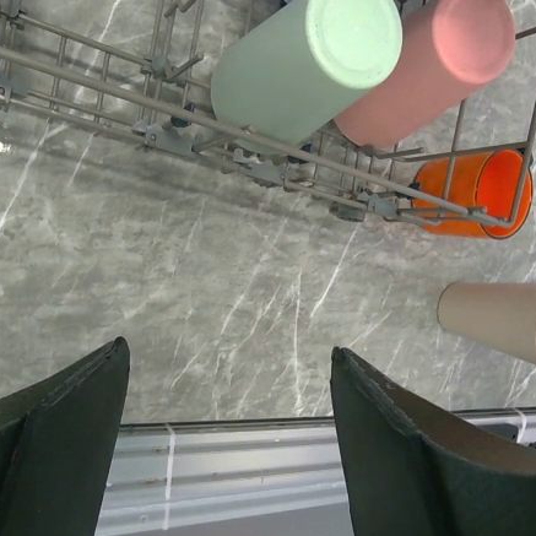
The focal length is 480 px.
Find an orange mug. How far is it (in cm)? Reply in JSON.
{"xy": [469, 187], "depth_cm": 45.1}
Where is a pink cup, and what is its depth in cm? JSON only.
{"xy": [459, 42], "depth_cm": 29.0}
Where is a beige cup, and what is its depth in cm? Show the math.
Location: (529, 321)
Opposite edges: (509, 353), (514, 283)
Size in pixels = √((514 − 509)² + (353 − 283)²) = 70 px
Physical size ≈ 7.2 cm
Depth = focal length × physical size / size in pixels = 480 × 7.2 / 70 = 49.4 cm
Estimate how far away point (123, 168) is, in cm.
37.4
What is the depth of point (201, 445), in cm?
44.1
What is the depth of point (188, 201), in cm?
40.3
